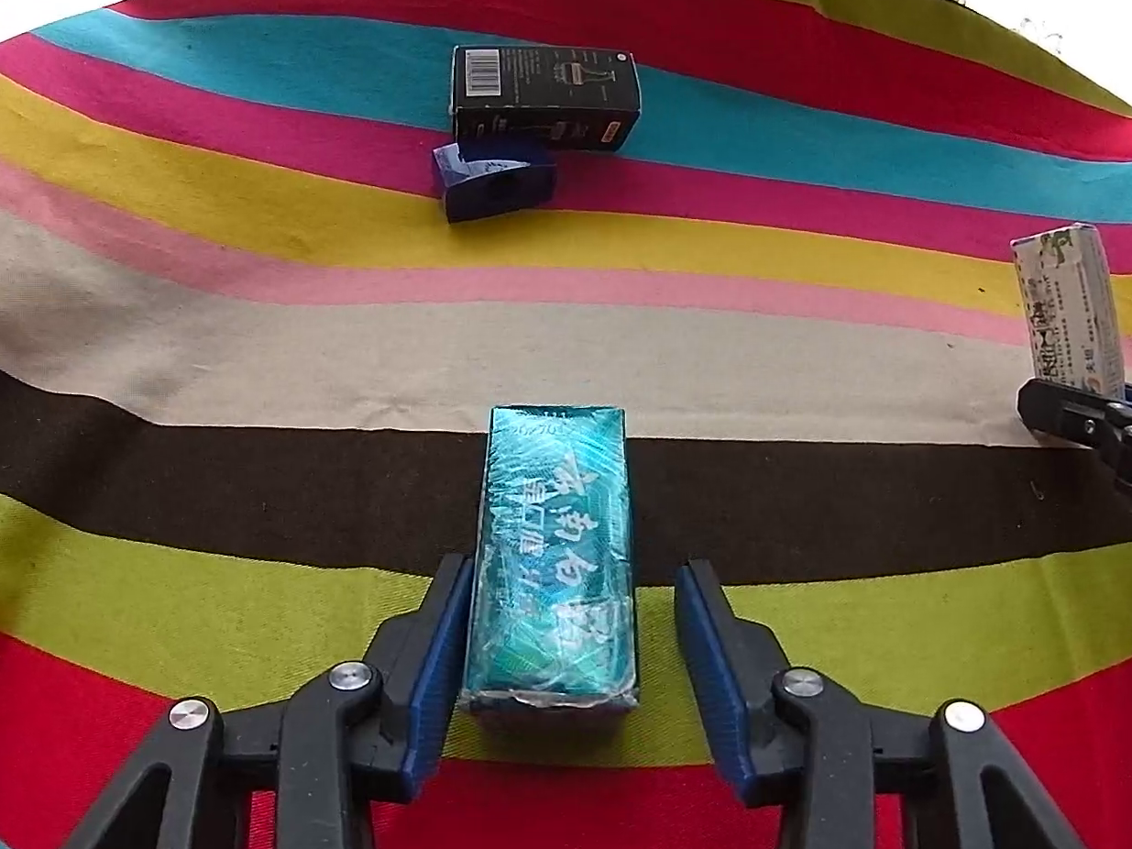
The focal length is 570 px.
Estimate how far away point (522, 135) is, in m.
0.22
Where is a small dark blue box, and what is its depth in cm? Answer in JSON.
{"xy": [497, 181], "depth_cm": 21.9}
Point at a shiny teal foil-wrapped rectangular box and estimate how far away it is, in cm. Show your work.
Location: (556, 561)
Edges: (476, 559), (631, 559)
Size in pixels = 631 - 476 = 155 px
Actual size ≈ 3.0 cm
Distance = focal length · actual size / size in pixels = 570 · 3.0 / 155 = 11.0 cm
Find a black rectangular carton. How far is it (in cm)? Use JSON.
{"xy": [544, 98], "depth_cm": 21.1}
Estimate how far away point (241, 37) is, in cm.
21.3
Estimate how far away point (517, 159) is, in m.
0.22
